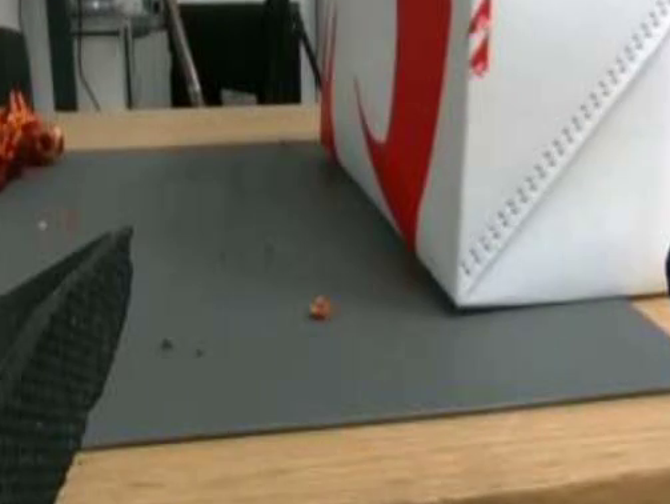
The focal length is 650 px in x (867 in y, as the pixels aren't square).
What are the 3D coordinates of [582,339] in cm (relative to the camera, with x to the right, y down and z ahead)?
(8.6, 2.3, 22.6)

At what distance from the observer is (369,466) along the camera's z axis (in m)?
0.168

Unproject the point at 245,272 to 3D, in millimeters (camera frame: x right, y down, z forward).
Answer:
(-39, 7, 285)

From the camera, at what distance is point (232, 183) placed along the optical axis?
433mm

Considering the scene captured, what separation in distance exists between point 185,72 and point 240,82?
0.813ft

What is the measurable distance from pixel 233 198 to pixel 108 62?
1.560 meters

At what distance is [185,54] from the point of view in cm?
260.2

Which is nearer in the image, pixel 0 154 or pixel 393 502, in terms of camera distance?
pixel 393 502

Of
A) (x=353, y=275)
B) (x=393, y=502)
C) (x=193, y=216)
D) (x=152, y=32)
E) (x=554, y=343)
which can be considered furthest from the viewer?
(x=152, y=32)

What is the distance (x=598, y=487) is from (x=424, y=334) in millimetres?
79

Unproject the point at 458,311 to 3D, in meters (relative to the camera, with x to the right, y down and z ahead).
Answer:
(0.047, 0.017, 0.246)

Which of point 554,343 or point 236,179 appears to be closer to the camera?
point 554,343

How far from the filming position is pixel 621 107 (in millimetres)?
237

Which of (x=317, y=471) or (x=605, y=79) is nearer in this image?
(x=317, y=471)

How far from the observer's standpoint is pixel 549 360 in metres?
0.213

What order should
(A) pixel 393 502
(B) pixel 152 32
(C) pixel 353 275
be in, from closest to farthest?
(A) pixel 393 502 < (C) pixel 353 275 < (B) pixel 152 32

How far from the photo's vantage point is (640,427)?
18.2cm

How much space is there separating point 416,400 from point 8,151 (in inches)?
14.03

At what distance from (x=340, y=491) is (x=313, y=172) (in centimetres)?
30.2

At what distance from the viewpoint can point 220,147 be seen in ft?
1.826

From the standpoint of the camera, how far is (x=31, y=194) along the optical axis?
42.0 cm

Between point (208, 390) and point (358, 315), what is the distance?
6.7 centimetres

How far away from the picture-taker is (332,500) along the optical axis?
156mm
